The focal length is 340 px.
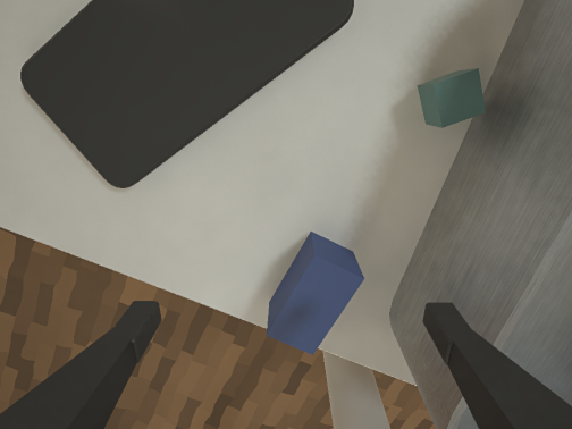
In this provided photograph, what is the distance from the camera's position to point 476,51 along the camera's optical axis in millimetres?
161

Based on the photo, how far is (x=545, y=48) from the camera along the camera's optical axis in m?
0.133

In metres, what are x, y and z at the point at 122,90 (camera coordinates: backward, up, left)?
(-0.160, 0.059, 0.077)

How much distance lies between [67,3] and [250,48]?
86 millimetres

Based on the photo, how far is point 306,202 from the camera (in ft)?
0.614

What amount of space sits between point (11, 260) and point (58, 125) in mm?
1263

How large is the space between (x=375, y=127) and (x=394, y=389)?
1.397 m

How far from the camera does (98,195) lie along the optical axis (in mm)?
186

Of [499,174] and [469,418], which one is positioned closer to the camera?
[499,174]

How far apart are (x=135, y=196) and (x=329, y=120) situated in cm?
11.2

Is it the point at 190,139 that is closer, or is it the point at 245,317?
the point at 190,139

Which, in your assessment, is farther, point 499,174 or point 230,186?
point 230,186

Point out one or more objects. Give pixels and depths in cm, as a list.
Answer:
- block [313,293]: 17.1 cm
- phone [168,69]: 15.7 cm

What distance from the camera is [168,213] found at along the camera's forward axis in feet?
0.622

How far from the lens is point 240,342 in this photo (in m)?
1.236

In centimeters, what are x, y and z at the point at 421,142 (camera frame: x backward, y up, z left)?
(-17.6, 3.8, -7.0)

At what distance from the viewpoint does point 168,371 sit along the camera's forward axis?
1.283 metres

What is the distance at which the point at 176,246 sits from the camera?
0.644ft
